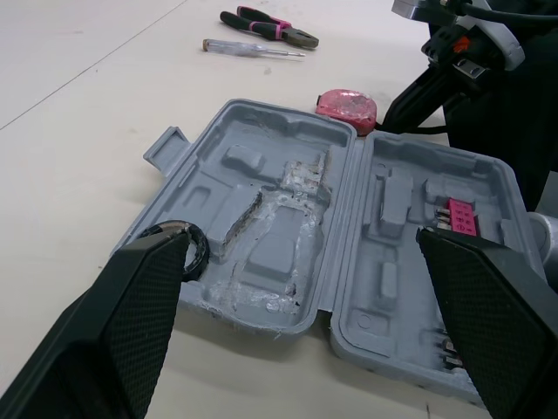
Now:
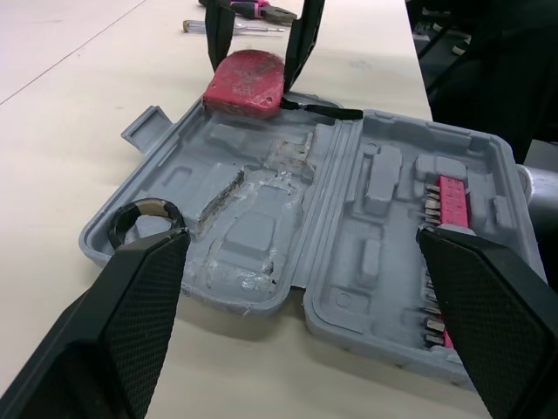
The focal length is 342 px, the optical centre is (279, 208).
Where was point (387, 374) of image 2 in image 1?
[409, 395]
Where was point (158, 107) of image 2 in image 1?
[177, 128]
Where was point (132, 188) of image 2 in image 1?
[156, 210]
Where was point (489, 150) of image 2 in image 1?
[493, 173]
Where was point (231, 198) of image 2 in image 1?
[251, 220]
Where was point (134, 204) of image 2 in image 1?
[159, 226]
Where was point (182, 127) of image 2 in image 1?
[199, 146]
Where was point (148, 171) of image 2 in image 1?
[169, 192]
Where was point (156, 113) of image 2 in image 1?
[175, 133]
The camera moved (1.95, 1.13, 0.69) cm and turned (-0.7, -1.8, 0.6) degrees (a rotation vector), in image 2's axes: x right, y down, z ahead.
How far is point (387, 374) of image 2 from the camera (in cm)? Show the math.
Same point in image 1: (409, 395)
Lens distortion: small
Without the rotation = (409, 395) rotated by (0.7, 1.8, -0.6) degrees = (422, 390)
Parallax in x = 422 - 387 = 35 px
Pixels from centre = 422 - 279 = 143 px
Depth = (focal length * move right - pixels from centre * move ahead) / parallax = (342 * 1.95 - 143 * 0.69) / 35 = (666.9 - 98.67) / 35 = 568.23 / 35 = 16.2 cm
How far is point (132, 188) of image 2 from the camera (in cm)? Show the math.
Same point in image 1: (156, 210)
Lens distortion: small
Without the rotation = (156, 210) rotated by (0.7, 1.8, -0.6) degrees = (168, 207)
Parallax in x = 168 - 132 = 36 px
Pixels from centre = 168 - 279 = -111 px
Depth = (focal length * move right - pixels from centre * move ahead) / parallax = (342 * 1.95 - (-111) * 0.69) / 36 = (666.9 - (-76.59)) / 36 = 743.49 / 36 = 20.7 cm
